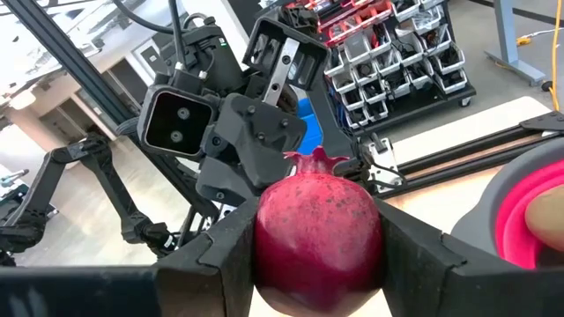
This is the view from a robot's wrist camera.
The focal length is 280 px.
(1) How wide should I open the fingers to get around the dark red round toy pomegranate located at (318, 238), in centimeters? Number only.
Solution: 4.2
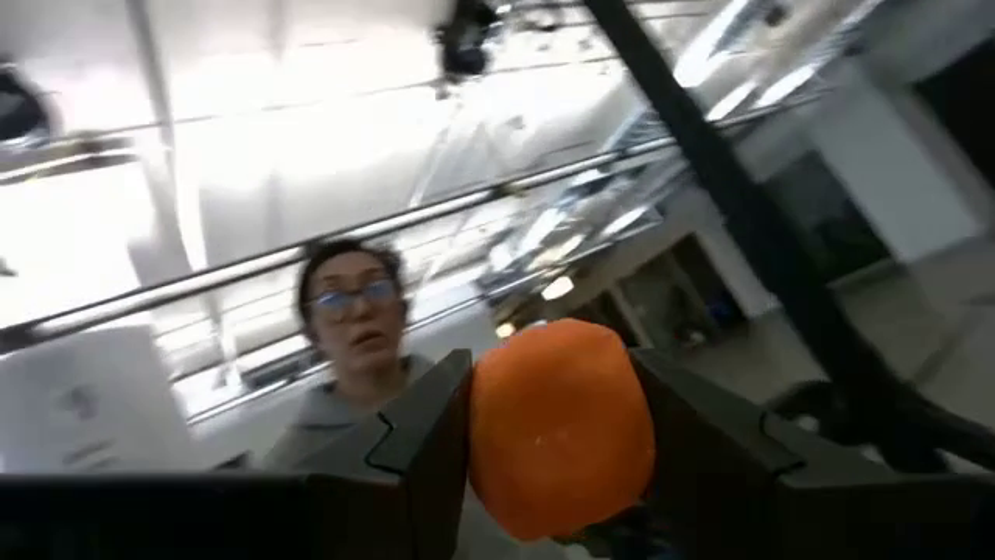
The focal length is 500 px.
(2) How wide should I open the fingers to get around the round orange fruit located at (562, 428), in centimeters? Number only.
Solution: 3.4
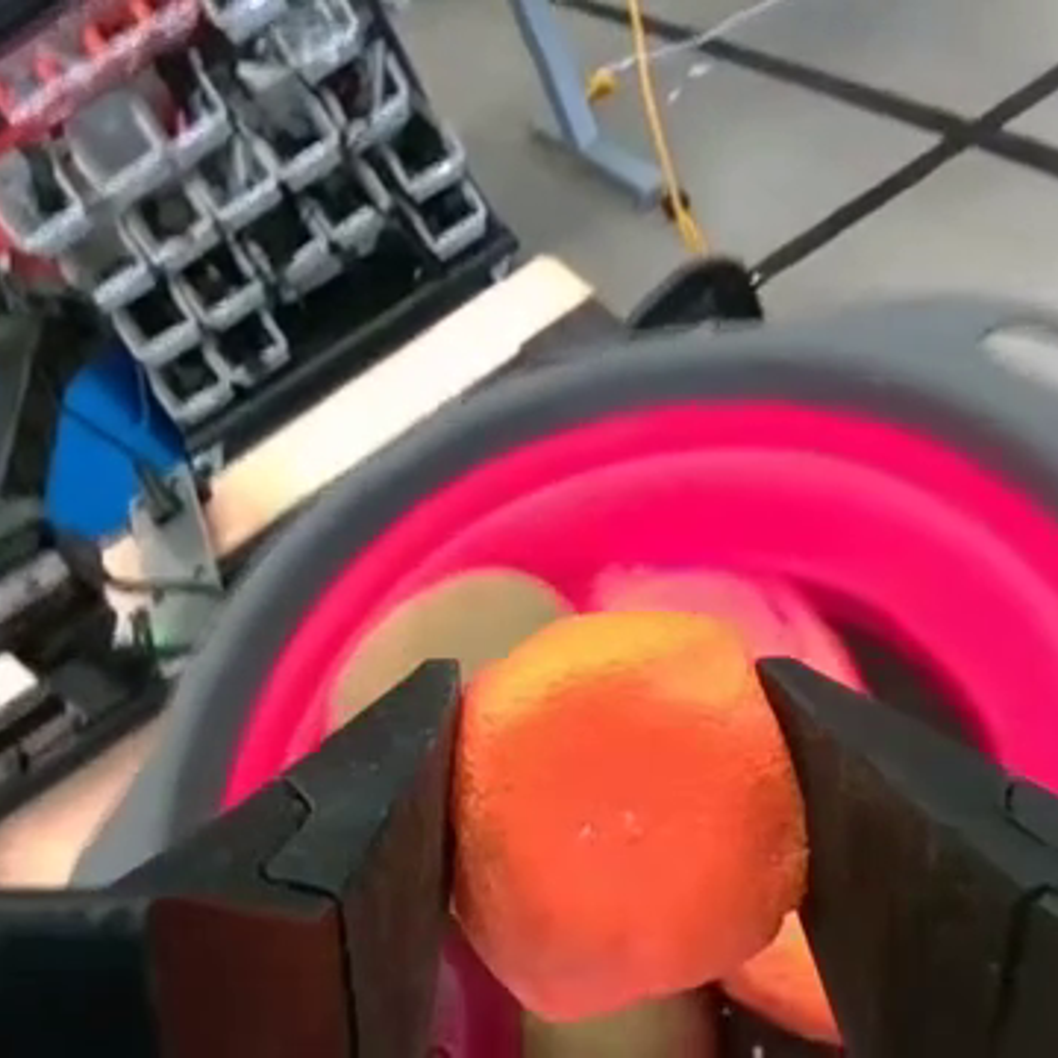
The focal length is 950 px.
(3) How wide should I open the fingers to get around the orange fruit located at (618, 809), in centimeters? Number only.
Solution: 3.3
